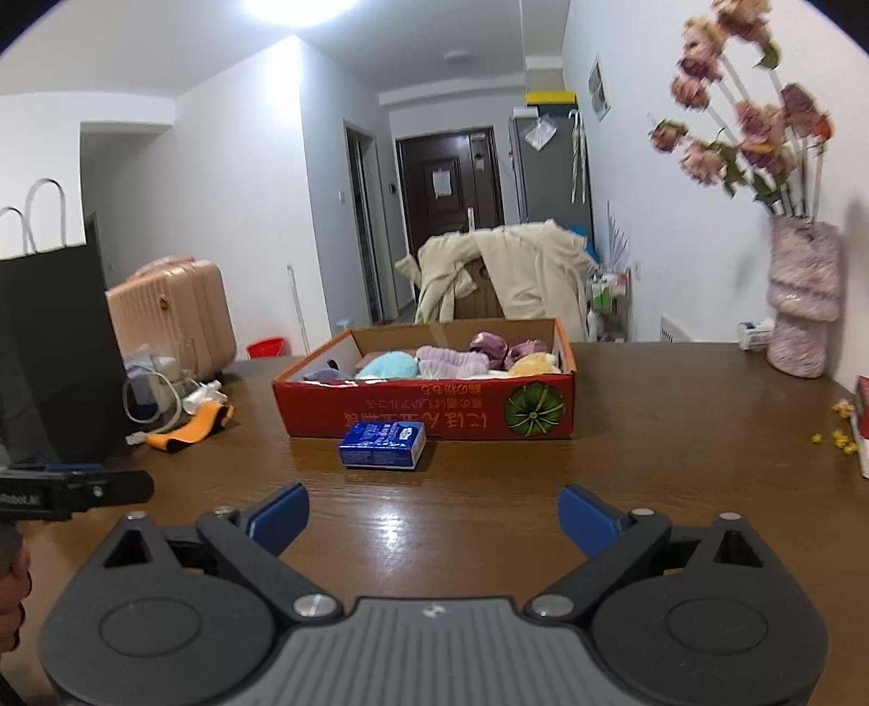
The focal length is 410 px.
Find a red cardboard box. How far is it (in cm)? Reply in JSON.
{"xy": [435, 408], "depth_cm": 39.8}
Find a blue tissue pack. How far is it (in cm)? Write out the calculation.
Pixel: (383, 446)
Endpoints: (339, 445), (424, 445)
Size in the image = 424 − 339 = 85 px
Real size ≈ 8.3 cm
Distance from the camera = focal length × real size / size in the image = 410 × 8.3 / 85 = 40.0 cm
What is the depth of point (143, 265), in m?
3.035
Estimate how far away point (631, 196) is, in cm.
158.0
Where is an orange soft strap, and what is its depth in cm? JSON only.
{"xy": [190, 429], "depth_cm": 48.8}
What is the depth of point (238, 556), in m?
0.068
